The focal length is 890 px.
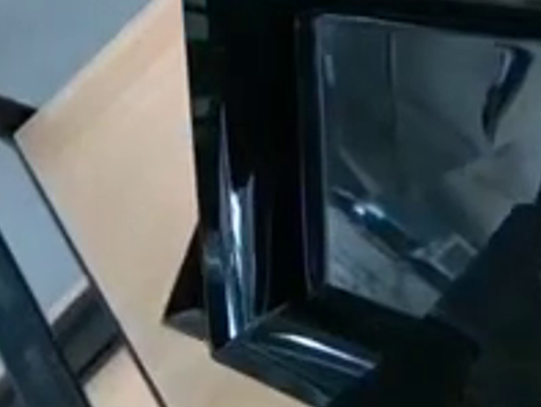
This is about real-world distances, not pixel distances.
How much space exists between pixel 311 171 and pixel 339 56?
0.019 meters

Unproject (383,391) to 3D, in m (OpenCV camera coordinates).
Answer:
(0.008, 0.014, 0.066)

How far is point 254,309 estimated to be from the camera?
0.138 m

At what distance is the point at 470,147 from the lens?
0.378ft

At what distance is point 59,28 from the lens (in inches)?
58.58

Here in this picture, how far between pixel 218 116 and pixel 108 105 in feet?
0.290

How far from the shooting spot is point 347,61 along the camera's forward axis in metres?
0.123

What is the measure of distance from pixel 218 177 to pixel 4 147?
0.104 meters

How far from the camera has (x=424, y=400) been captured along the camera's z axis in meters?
0.064

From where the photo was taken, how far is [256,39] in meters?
0.126

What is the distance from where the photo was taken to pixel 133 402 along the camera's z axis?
0.191m

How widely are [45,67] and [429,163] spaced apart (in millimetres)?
1426

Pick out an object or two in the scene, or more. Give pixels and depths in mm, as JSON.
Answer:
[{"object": "square mini plate", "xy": [388, 188], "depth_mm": 126}]

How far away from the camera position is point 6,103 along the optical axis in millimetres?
222

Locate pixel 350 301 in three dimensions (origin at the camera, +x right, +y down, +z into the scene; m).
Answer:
(0.012, 0.014, 0.136)
